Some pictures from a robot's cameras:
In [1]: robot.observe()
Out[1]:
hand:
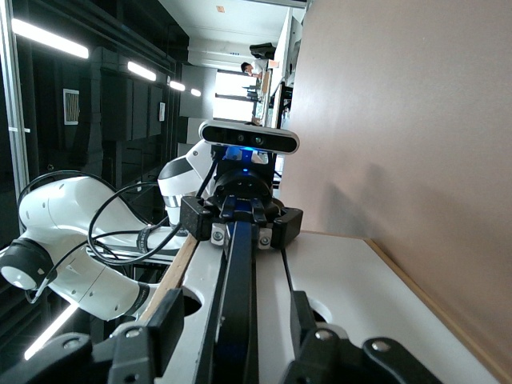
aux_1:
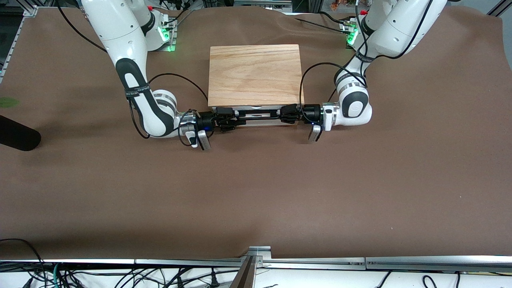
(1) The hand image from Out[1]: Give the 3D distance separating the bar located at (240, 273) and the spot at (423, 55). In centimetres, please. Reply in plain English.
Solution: The estimated distance from the spot at (423, 55) to the bar located at (240, 273) is 28.4 cm.
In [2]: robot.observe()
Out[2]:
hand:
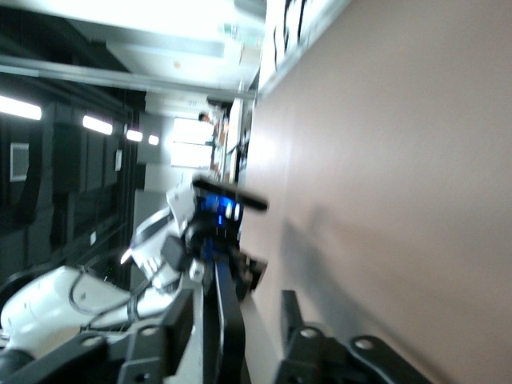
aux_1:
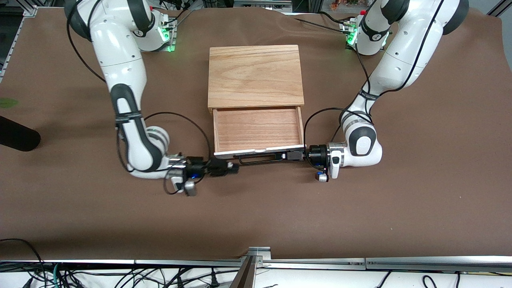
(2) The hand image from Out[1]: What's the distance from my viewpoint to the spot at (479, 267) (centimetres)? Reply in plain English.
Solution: The spot at (479, 267) appears at a camera distance of 20.2 cm.
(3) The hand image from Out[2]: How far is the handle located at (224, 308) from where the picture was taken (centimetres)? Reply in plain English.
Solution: The z-distance from the camera to the handle located at (224, 308) is 17.5 cm.
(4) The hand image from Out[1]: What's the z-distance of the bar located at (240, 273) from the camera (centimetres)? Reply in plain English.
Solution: The distance from the camera to the bar located at (240, 273) is 16.8 cm.
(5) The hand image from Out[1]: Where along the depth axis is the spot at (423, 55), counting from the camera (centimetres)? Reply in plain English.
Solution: The estimated depth of the spot at (423, 55) from the camera is 30.3 cm.
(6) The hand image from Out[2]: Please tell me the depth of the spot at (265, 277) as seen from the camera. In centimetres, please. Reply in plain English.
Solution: The estimated depth of the spot at (265, 277) from the camera is 82.6 cm.
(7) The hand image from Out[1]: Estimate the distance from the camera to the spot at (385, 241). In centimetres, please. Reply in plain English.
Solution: The distance between the lens and the spot at (385, 241) is 33.9 cm.
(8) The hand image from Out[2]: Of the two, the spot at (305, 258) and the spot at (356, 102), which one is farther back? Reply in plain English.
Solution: Comparing the spot at (305, 258) with the spot at (356, 102), the object at greater depth is the spot at (305, 258).
